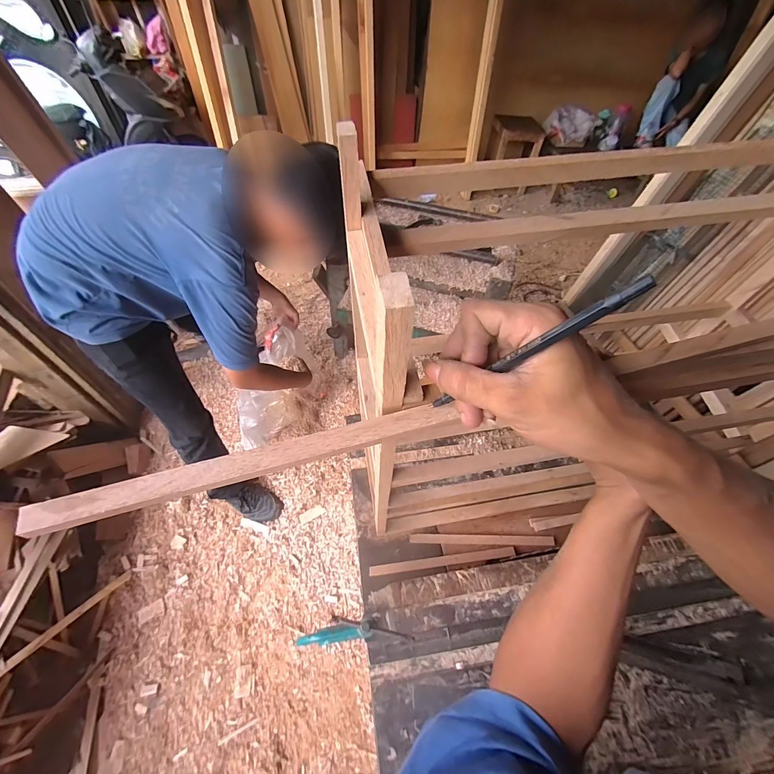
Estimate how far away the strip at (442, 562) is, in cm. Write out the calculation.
Edge pixels: (369, 572), (514, 551)
Actual size ≈ 28.9 cm
Size in pixels = √((514 - 369)² + (572 - 551)²) = 147 px
Focal length ≈ 350 px
Depth = focal length · actual size / size in pixels = 350 · 28.9 / 147 = 68.8 cm
